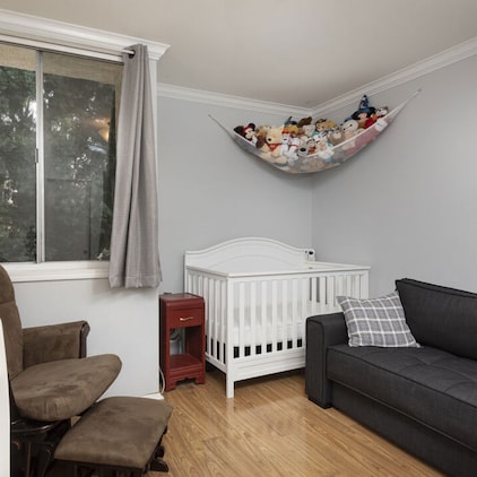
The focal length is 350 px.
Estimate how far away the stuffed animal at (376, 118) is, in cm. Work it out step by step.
Edges: (364, 128), (387, 106)
Actual span ≈ 27.0 cm
Span in pixels = √((387 - 364)² + (128 - 106)²) = 32 px
Depth = focal length · actual span / span in pixels = 350 · 27.0 / 32 = 295.3 cm
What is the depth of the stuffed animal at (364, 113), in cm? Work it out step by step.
Edges: (366, 95), (351, 119)
Actual span ≈ 24.8 cm
Span in pixels = √((366 - 351)² + (119 - 95)²) = 28 px
Depth = focal length · actual span / span in pixels = 350 · 24.8 / 28 = 310.0 cm
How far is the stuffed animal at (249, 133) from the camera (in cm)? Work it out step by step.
Edges: (251, 122), (252, 143)
Actual span ≈ 19.8 cm
Span in pixels = √((252 - 251)² + (143 - 122)²) = 21 px
Depth = focal length · actual span / span in pixels = 350 · 19.8 / 21 = 330.0 cm
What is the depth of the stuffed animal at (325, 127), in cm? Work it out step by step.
Edges: (315, 127), (337, 127)
Actual span ≈ 21.3 cm
Span in pixels = 337 - 315 = 22 px
Depth = focal length · actual span / span in pixels = 350 · 21.3 / 22 = 338.9 cm
